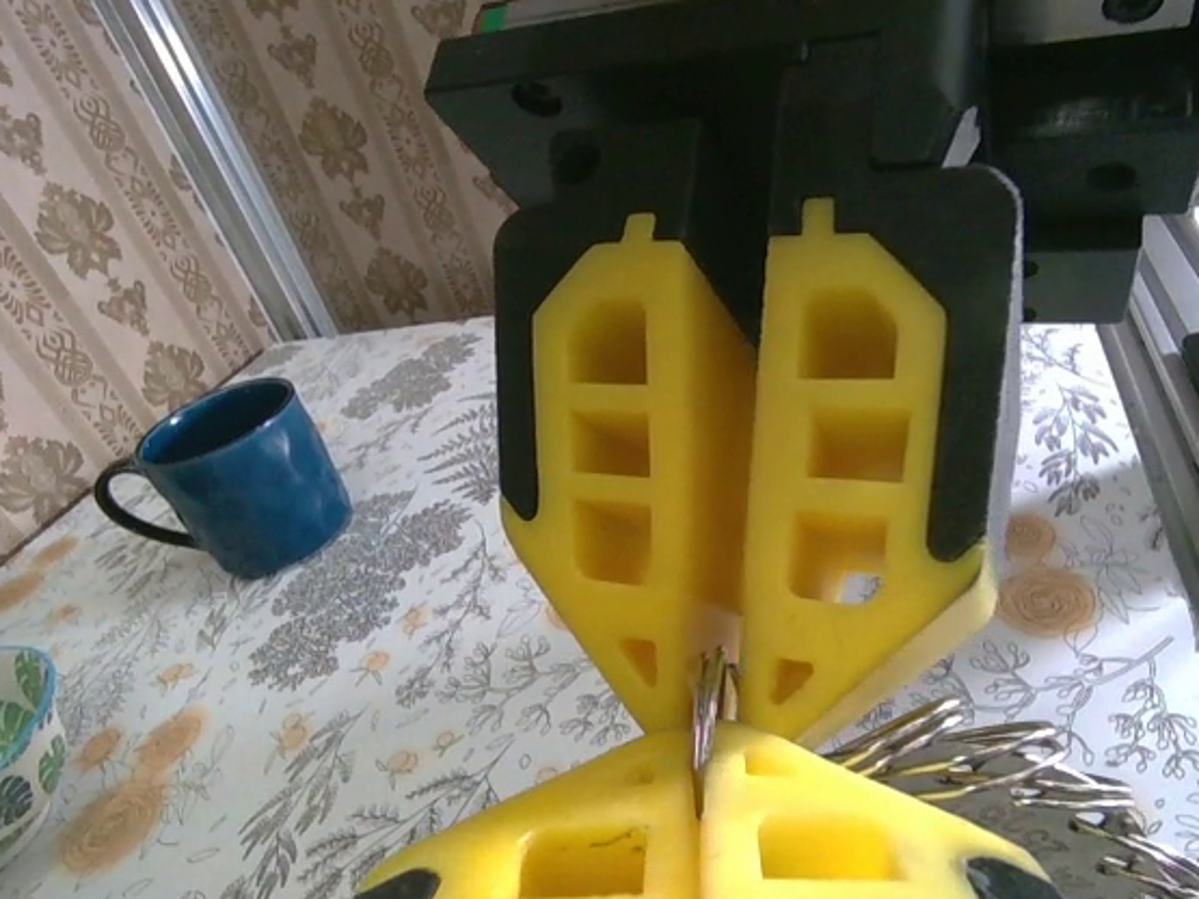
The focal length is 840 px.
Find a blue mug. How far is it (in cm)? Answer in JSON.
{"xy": [238, 461], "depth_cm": 43.7}
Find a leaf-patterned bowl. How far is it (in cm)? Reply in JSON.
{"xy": [22, 677], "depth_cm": 37.7}
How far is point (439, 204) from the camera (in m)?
0.743
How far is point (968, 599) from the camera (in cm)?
8.6
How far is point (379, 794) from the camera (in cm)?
33.5
